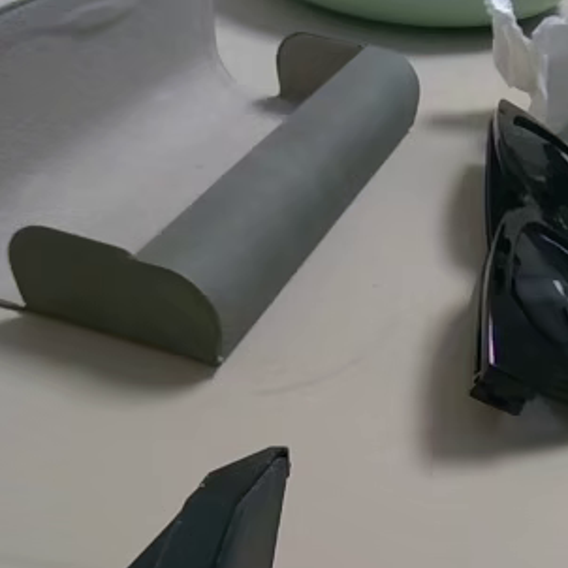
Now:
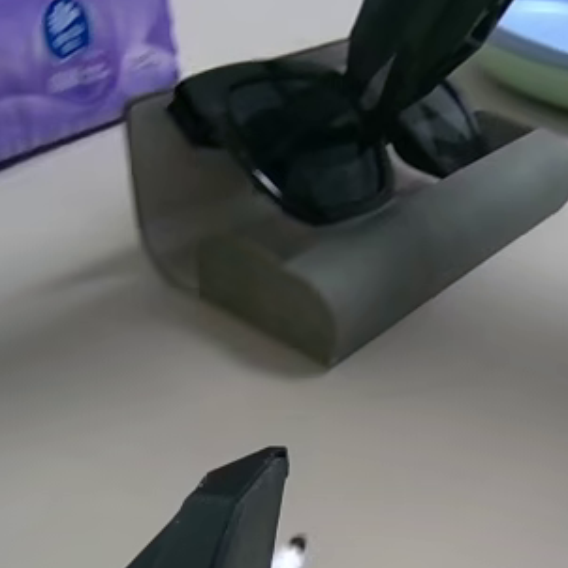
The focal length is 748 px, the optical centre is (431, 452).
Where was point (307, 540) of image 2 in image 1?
hidden
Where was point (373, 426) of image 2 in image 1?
[288, 424]
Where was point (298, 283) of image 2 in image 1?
[159, 273]
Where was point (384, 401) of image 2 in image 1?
[290, 392]
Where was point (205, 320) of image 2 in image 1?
[41, 336]
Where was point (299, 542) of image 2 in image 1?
out of view
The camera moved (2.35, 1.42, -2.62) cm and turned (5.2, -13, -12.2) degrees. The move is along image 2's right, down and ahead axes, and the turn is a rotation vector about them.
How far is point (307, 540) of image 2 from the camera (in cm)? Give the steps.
Match in image 1: hidden, so can't triangulate
Depth by eye ~ 18.1 cm
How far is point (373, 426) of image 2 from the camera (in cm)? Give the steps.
Match in image 1: (288, 424)
Lens distortion: small
Without the rotation = (288, 424) rotated by (-5.2, 13, 12.2) degrees = (460, 480)
Disparity in x = 460 - 373 = 87 px
Pixels from centre = 460 - 431 = 29 px
Depth = (focal length * move right - pixels from centre * move ahead) / disparity = (748 * 2.35 - 29 * (-2.62)) / 87 = (1757.8 - (-75.98)) / 87 = 1833.78 / 87 = 21.1 cm
